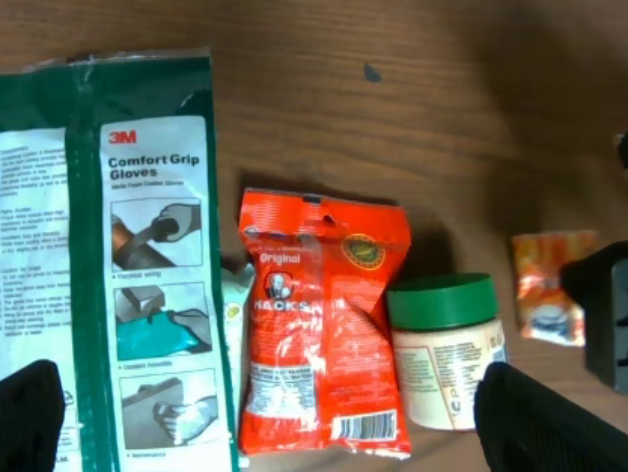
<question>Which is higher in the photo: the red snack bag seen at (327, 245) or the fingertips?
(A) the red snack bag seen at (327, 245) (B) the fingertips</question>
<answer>A</answer>
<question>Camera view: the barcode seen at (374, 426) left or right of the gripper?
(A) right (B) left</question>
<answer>A</answer>
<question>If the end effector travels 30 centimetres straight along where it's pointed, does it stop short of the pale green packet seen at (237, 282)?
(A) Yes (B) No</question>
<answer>B</answer>
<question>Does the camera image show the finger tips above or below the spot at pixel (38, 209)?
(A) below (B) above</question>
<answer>A</answer>
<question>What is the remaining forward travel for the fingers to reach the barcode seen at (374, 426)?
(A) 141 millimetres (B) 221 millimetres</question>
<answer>A</answer>
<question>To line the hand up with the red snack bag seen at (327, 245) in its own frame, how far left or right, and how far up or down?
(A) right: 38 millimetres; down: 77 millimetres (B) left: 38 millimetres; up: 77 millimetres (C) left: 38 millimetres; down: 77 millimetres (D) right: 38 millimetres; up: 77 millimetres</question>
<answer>A</answer>
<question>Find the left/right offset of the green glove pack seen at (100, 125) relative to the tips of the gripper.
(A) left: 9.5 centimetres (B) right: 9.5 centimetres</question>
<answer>A</answer>
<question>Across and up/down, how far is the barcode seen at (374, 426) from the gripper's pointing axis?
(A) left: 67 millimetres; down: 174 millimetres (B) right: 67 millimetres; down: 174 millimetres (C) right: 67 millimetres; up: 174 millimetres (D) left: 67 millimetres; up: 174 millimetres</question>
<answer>B</answer>
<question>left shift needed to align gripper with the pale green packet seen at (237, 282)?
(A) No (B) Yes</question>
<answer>B</answer>
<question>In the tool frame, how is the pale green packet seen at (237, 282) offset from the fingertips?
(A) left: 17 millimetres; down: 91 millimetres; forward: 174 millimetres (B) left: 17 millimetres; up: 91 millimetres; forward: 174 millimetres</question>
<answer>A</answer>
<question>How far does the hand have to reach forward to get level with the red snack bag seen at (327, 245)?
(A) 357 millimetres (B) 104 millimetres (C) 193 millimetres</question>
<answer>C</answer>
